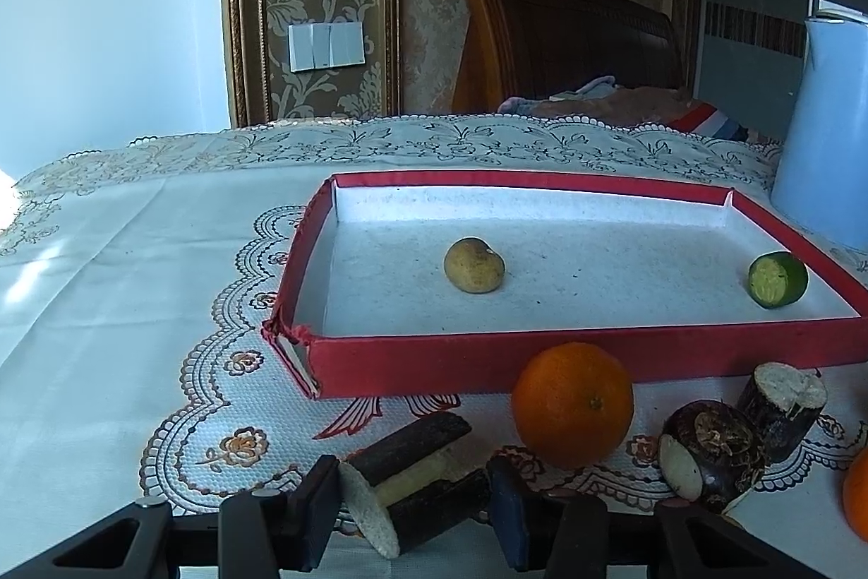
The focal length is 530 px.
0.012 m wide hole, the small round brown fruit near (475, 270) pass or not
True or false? False.
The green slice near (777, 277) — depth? About 0.251 m.
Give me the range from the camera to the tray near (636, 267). About 0.298 m.
